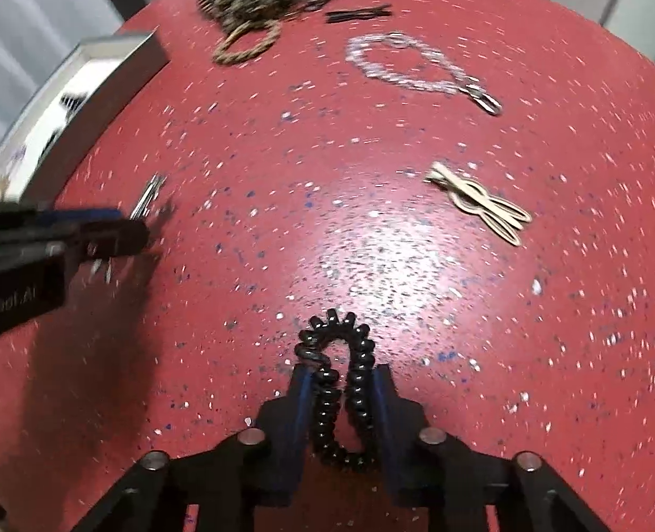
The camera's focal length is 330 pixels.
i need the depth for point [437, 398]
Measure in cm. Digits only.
13.1
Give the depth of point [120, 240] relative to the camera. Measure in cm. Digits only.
11.7
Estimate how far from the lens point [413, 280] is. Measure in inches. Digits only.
5.8
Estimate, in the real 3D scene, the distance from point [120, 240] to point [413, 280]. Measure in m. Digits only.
0.133
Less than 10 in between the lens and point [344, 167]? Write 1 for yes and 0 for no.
1
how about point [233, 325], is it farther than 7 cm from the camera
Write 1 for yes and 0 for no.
1
